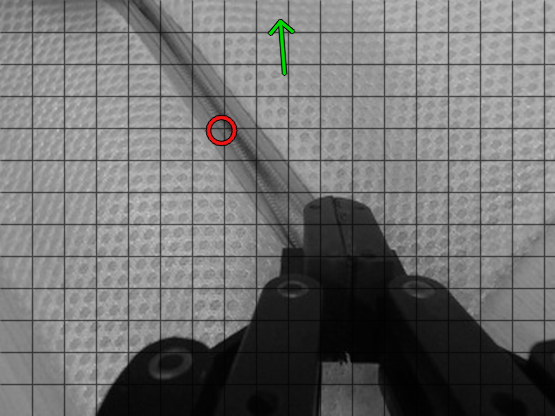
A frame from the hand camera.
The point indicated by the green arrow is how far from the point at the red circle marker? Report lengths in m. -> 0.046 m
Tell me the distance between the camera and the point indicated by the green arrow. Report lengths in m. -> 0.130 m
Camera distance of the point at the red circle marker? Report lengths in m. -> 0.119 m
